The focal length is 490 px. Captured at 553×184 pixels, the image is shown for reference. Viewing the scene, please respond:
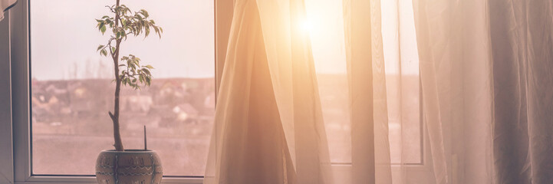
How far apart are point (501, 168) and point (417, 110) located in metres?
0.26

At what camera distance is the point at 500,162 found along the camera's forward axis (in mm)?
1278

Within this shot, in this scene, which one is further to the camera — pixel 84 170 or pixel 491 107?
pixel 84 170

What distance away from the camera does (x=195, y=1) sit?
1691mm

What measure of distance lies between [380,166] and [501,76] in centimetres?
41

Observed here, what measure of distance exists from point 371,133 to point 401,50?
0.78 feet

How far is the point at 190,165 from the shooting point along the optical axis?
5.53ft

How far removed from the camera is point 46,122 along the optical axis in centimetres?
172

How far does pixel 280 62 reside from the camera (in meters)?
1.33

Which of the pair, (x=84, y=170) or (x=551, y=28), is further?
(x=84, y=170)

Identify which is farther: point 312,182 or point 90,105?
point 90,105

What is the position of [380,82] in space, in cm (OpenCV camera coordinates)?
(27, -3, 128)

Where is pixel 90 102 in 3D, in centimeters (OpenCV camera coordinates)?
(-65, 4, 171)

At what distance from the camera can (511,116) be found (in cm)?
130

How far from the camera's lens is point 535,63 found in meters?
1.30

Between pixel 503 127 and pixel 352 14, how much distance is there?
497 mm

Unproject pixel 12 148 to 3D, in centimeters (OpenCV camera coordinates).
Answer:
(-89, 19, 166)

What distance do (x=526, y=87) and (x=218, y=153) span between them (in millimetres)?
850

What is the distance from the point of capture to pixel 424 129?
1315 millimetres

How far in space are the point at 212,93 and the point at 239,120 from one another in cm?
37

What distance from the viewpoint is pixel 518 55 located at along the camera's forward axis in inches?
51.5
